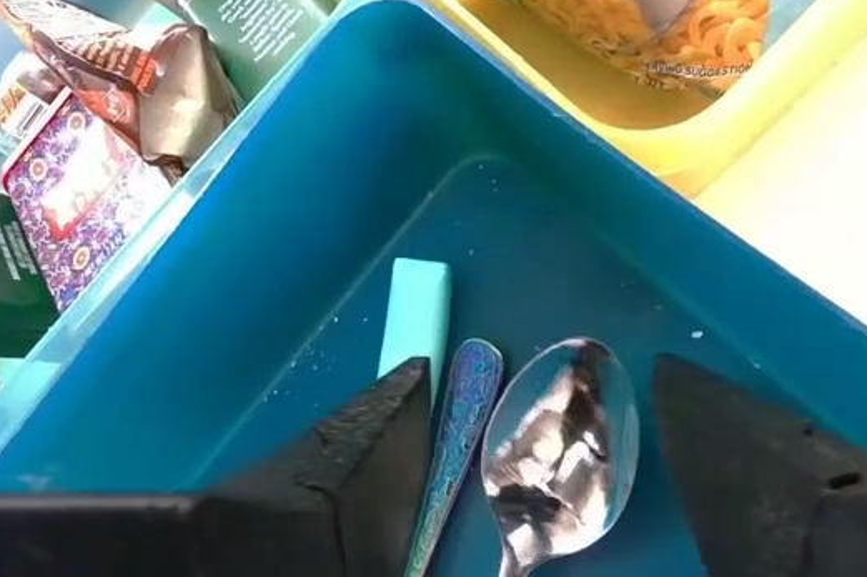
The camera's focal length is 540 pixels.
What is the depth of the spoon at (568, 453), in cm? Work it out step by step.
Actual size ≈ 4.3 cm
Edges: (480, 470), (638, 440)
Size in pixels = √((638 − 480)² + (470 − 440)²) = 161 px
Depth = focal length × actual size / size in pixels = 540 × 4.3 / 161 = 14.4 cm
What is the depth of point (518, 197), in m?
0.174
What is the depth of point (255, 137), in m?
0.126
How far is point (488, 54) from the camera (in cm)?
10.7
